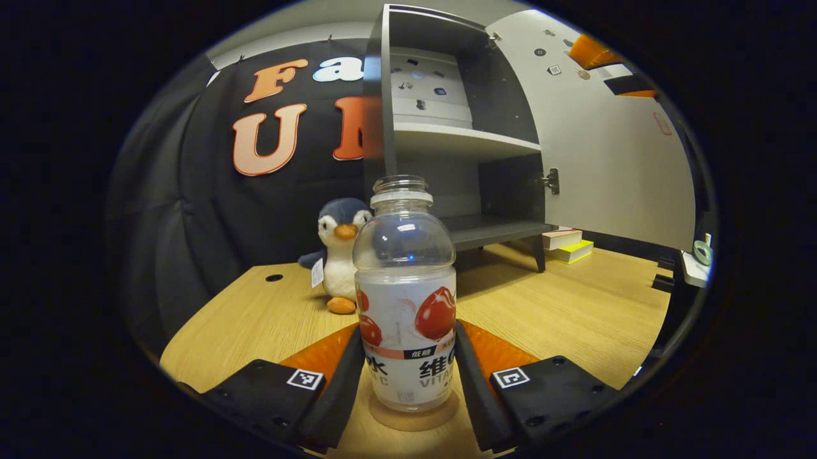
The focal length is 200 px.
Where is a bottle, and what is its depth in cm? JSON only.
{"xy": [406, 299], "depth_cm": 9.9}
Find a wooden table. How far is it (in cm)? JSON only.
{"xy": [255, 319], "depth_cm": 25.3}
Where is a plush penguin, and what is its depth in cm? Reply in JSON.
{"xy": [337, 251], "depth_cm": 29.3}
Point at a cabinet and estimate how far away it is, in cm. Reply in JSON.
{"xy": [459, 141], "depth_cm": 28.7}
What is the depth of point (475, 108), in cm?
49.7
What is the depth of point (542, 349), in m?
0.161
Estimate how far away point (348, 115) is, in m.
0.531
